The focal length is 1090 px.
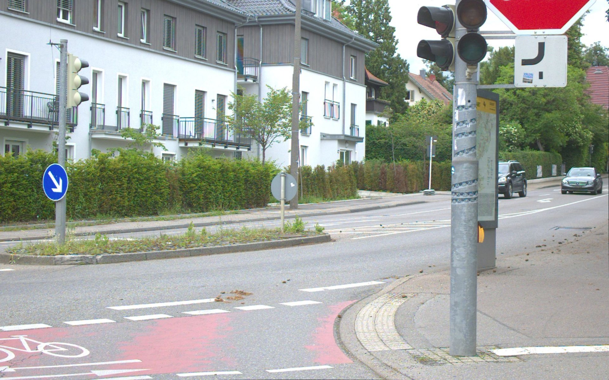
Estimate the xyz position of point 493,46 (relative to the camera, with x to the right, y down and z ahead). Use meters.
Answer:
(1.53, -1.12, 8.72)

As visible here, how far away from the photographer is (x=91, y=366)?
28.1ft

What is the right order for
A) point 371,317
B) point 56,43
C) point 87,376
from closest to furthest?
1. point 87,376
2. point 371,317
3. point 56,43

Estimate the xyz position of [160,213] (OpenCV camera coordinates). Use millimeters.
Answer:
(-4502, 873, 34594)

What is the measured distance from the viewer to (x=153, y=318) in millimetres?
11158

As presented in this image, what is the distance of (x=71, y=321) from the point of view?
35.4 ft

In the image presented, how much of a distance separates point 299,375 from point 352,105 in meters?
58.1

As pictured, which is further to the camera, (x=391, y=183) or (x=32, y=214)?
(x=391, y=183)

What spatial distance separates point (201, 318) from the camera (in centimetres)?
1134

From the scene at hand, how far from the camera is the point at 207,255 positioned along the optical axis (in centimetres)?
1855

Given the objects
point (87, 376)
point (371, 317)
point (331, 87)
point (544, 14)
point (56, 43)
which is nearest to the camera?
point (87, 376)

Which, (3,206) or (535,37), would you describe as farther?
(3,206)

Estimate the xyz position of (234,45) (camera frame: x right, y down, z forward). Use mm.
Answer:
(-3339, -6869, 53418)

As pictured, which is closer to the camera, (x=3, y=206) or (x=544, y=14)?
(x=544, y=14)

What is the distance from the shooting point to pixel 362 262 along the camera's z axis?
59.0 ft

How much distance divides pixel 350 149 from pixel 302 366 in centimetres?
5485

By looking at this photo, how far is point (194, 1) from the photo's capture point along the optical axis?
160ft

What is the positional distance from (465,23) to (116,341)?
412 centimetres

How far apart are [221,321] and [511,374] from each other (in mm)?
3692

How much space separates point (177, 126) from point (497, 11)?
4013 centimetres

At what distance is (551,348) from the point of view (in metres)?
9.25

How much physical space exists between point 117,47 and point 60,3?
383 cm

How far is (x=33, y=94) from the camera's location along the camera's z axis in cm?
3907
